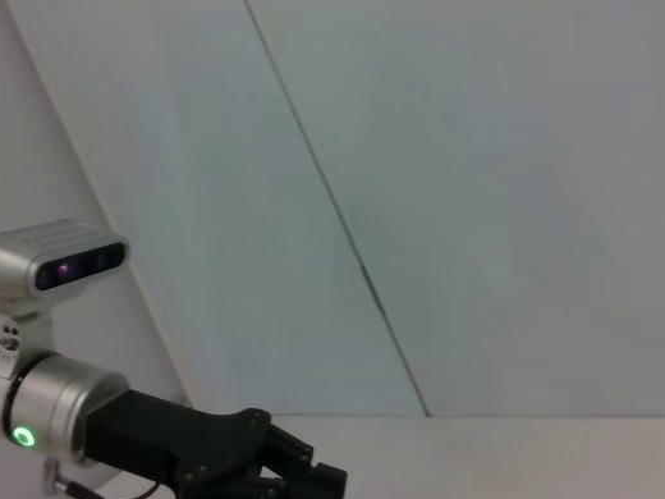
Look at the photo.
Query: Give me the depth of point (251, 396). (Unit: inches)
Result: 34.2 in
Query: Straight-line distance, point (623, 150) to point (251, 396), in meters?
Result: 0.523 m
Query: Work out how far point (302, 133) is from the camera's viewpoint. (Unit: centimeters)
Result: 65.2 cm
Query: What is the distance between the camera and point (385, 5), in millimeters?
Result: 549 mm
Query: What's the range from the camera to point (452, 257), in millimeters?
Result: 597 mm
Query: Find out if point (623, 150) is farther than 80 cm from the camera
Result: no
